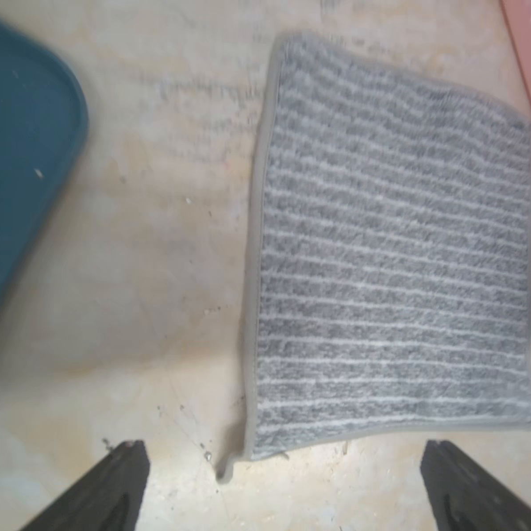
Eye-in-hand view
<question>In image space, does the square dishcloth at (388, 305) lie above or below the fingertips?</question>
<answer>Above.</answer>
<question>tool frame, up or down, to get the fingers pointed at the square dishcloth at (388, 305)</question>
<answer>Down.</answer>
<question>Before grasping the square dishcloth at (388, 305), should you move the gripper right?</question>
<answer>Yes.</answer>
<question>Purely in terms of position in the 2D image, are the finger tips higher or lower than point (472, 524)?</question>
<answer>Higher.</answer>
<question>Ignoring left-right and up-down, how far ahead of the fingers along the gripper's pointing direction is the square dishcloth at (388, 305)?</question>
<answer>111 mm.</answer>
